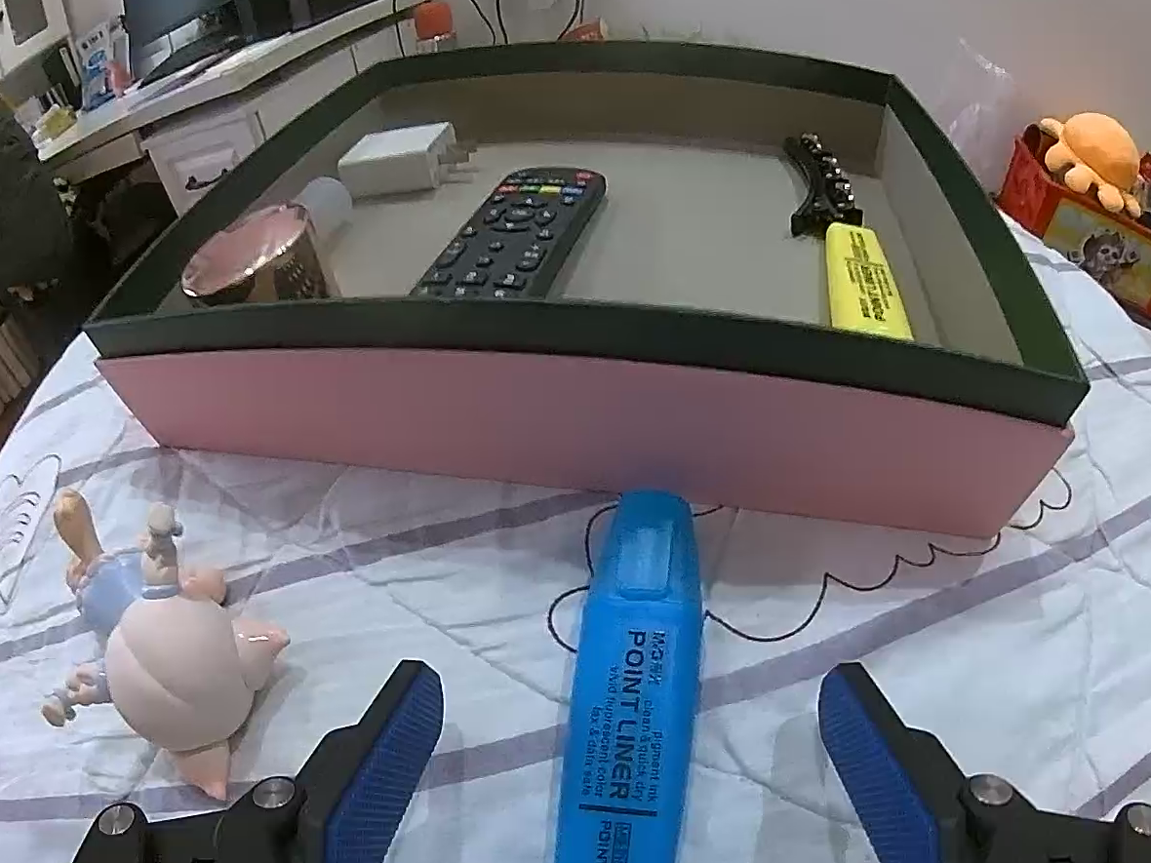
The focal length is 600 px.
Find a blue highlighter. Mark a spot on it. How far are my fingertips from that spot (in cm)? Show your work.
Where the fingertips would meet: pixel (632, 681), depth ≈ 12.9 cm
Blue highlighter: pixel (629, 725), depth ≈ 11.1 cm
Forward = object depth − fingertip depth = 11.1 − 12.9 = -1.8 cm
Right of the fingertips ≈ -0.1 cm
Down from the fingertips ≈ 0.4 cm
Total distance = √(forward² + right² + down²) = √((-1.8)² + (-0.1)² + 0.4²) = 1.8 cm
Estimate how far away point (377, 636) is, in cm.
13.6
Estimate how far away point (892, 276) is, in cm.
18.3
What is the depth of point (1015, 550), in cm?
14.3
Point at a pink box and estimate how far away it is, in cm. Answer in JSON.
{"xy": [579, 428], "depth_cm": 13.6}
